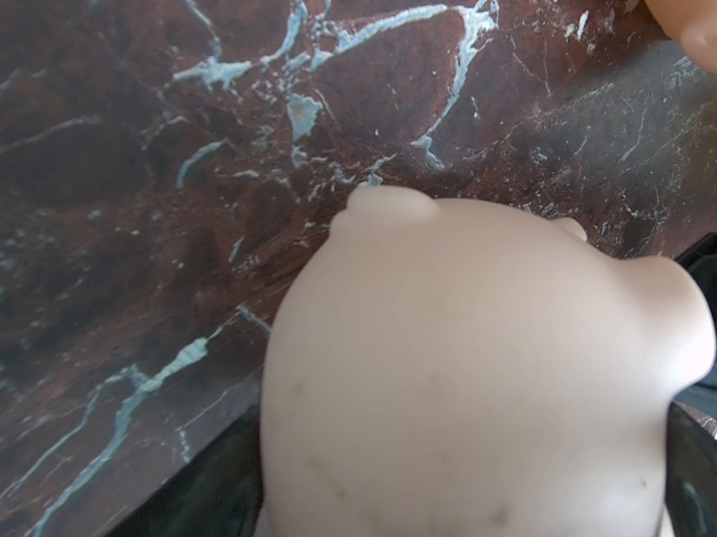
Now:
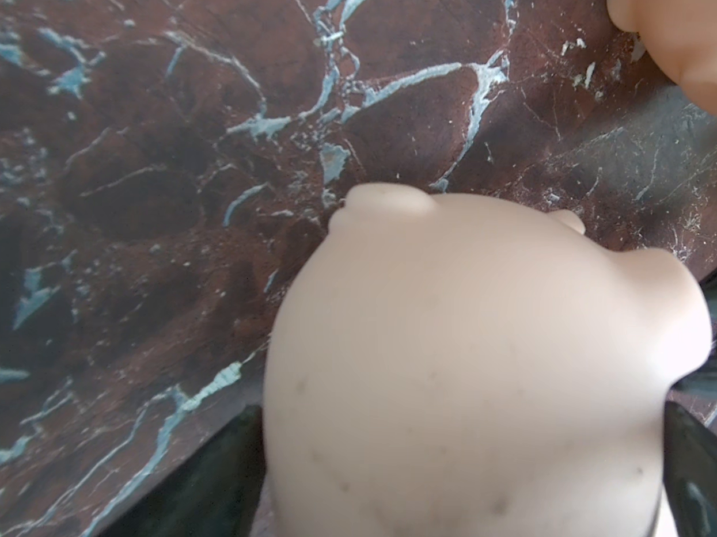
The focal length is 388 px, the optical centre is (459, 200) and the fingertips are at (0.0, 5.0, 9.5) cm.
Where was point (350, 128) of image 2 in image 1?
[321, 76]
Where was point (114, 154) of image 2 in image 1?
[31, 102]
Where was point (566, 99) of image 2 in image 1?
[558, 51]
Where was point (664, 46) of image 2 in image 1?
out of view
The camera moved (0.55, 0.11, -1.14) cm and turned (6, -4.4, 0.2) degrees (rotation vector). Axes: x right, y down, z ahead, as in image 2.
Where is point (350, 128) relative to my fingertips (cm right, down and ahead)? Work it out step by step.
In image 1: (321, 76)
Lens distortion: small
Corrected for the turn = (321, 76) rotated by (-6, 4.4, -0.2) degrees = (357, 122)
Shift in x = 357 − 350 = 7 px, too small to triangulate
Depth by eye ≈ 14.5 cm
Right of the camera ≈ -4.1 cm
Down from the camera ≈ -2.5 cm
Offset = (right, down, depth) − fingertips = (-4.1, -2.5, 14.5) − (0.0, 5.0, 9.5) = (-4.1, -7.5, 5.0) cm
Is that point where the fingertips would close? no
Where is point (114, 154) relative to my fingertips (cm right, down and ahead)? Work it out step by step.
In image 1: (31, 102)
Lens distortion: small, but non-square pixels can throw off triangulation
Depth by eye ≈ 11.8 cm
Right of the camera = (x − centre x) × depth ÷ focal length = (114 − 459) × 11.8 ÷ 388 = -10.5 cm
Down from the camera = (y − centre y) × depth ÷ focal length = (154 − 200) × 11.8 ÷ 388 = -1.4 cm
Offset = (right, down, depth) − fingertips = (-10.5, -1.4, 11.8) − (0.0, 5.0, 9.5) = (-10.5, -6.4, 2.3) cm
Is that point where the fingertips would close? no
